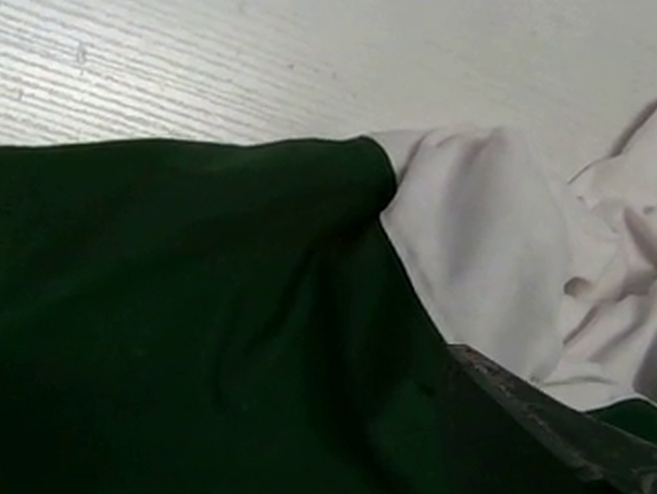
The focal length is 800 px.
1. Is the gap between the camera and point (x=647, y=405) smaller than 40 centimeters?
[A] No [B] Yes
B
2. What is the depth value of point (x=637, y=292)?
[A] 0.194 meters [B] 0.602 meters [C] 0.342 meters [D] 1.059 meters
C
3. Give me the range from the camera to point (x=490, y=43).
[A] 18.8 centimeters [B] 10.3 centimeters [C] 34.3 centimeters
C
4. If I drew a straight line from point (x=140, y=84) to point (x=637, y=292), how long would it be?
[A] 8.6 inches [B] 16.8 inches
A
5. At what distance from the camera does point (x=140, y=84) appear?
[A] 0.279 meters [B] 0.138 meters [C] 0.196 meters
A
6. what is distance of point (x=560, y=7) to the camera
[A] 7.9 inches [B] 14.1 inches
B
